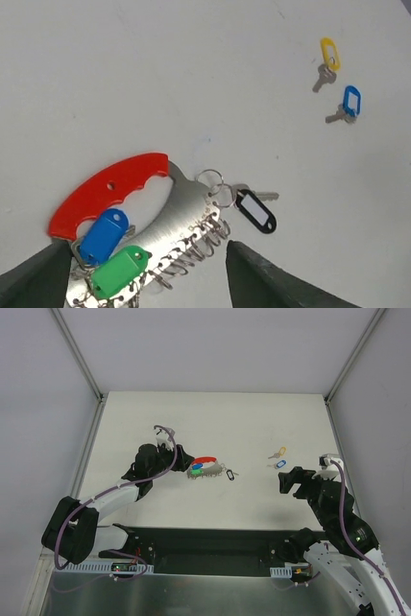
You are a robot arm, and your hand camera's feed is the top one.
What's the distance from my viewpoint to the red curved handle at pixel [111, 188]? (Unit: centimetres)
29.1
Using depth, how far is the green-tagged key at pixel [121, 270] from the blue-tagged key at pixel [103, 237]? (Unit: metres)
0.026
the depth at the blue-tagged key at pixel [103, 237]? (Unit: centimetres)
26.9
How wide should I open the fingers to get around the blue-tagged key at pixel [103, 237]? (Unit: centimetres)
2.3
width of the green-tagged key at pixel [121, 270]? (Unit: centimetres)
2.3
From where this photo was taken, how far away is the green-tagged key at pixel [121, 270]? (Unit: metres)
0.267
